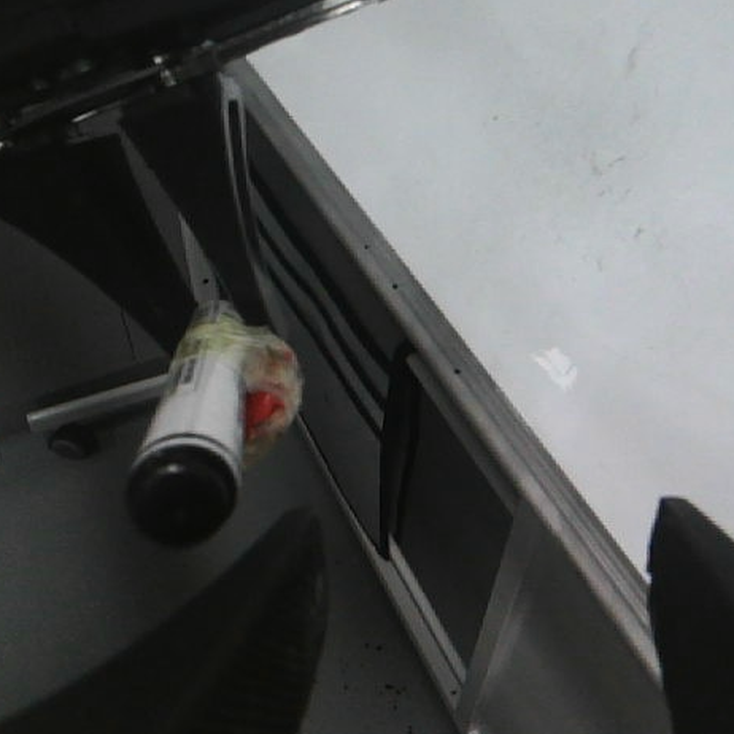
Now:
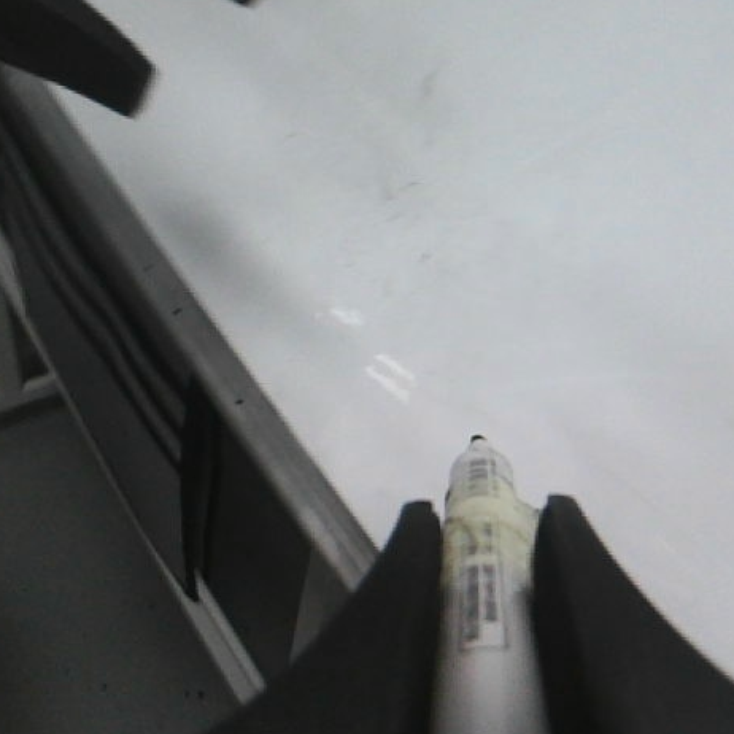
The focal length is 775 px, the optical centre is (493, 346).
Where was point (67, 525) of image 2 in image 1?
[264, 486]
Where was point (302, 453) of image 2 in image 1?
[519, 424]
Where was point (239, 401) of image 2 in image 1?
[456, 370]
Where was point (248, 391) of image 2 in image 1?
[465, 362]
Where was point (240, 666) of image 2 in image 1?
[430, 624]
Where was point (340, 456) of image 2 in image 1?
[557, 428]
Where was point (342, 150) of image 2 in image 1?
[550, 125]
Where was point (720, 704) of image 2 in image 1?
on the gripper
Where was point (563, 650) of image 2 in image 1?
on the gripper
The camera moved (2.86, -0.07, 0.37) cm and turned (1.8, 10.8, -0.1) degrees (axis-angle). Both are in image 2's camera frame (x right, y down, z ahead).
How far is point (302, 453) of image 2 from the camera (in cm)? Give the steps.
Same point in image 1: (519, 424)
Lens distortion: small
Corrected for the turn = (519, 424) rotated by (-1.8, -10.8, 0.1) degrees = (372, 450)
Disparity in x = 372 − 302 = 70 px
Pixels from centre = 372 − 493 = -121 px
Depth = (focal length × move right − pixels from centre × move ahead) / disparity = (775 × 2.86 − (-121) × 0.37) / 70 = (2216.5 − (-44.77)) / 70 = 2261.27 / 70 = 32.3 cm
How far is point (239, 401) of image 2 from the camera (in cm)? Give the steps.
Same point in image 1: (456, 370)
Lens distortion: small
Corrected for the turn = (456, 370) rotated by (-1.8, -10.8, 0.1) degrees = (306, 395)
Disparity in x = 306 − 239 = 67 px
Pixels from centre = 306 − 493 = -187 px
Depth = (focal length × move right − pixels from centre × move ahead) / disparity = (775 × 2.86 − (-187) × 0.37) / 67 = (2216.5 − (-69.19)) / 67 = 2285.69 / 67 = 34.1 cm
